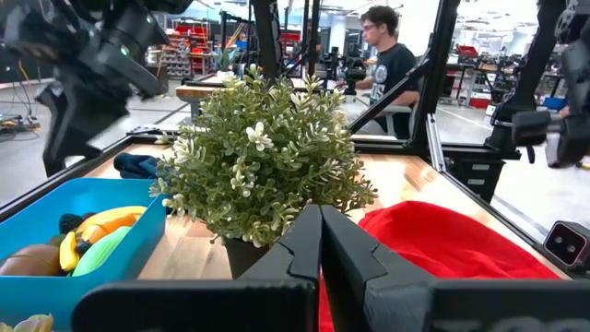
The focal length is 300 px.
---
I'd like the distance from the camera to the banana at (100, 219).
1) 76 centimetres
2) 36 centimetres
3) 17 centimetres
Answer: 2) 36 centimetres
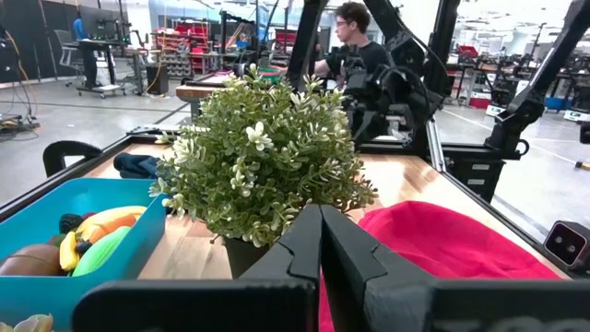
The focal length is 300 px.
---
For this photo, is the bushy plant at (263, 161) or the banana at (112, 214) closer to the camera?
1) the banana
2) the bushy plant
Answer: 2) the bushy plant
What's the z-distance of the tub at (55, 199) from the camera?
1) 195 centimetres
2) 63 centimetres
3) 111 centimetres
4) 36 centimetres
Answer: 4) 36 centimetres
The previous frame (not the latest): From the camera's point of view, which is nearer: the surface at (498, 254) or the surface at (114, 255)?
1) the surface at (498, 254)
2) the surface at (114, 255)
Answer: 2) the surface at (114, 255)
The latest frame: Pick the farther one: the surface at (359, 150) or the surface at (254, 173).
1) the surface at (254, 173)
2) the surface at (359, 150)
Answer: 2) the surface at (359, 150)
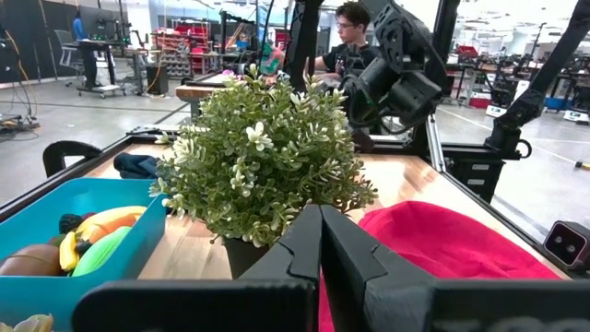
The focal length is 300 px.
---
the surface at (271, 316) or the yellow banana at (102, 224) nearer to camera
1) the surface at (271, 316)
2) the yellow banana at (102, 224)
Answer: 1) the surface at (271, 316)
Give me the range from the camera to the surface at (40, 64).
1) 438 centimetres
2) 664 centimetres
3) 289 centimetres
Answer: 1) 438 centimetres
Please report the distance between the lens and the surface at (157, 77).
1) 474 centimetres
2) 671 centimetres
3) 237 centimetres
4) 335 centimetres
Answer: 1) 474 centimetres
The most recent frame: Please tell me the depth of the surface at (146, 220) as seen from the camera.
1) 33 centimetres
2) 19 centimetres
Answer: 1) 33 centimetres
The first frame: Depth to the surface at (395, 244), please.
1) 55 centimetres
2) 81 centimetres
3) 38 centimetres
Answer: 3) 38 centimetres
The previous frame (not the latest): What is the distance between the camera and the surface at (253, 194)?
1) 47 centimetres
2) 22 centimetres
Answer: 2) 22 centimetres
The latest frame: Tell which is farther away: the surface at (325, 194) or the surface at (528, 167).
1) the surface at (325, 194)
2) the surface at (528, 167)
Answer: 2) the surface at (528, 167)
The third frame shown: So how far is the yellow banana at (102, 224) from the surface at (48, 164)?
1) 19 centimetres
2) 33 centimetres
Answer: 2) 33 centimetres
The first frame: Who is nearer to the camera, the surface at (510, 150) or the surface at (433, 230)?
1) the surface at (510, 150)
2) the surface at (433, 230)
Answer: 2) the surface at (433, 230)
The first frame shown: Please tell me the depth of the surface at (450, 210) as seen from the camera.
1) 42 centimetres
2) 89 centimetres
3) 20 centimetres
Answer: 1) 42 centimetres
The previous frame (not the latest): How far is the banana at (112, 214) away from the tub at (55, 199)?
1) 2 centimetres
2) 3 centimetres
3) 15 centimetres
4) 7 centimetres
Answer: 4) 7 centimetres
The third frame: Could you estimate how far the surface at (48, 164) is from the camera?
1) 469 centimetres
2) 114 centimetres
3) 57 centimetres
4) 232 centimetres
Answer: 3) 57 centimetres
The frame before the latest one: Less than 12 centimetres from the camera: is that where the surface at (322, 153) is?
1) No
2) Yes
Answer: 1) No
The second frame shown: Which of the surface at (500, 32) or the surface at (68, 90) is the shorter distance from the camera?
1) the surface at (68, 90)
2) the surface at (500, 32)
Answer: 2) the surface at (500, 32)
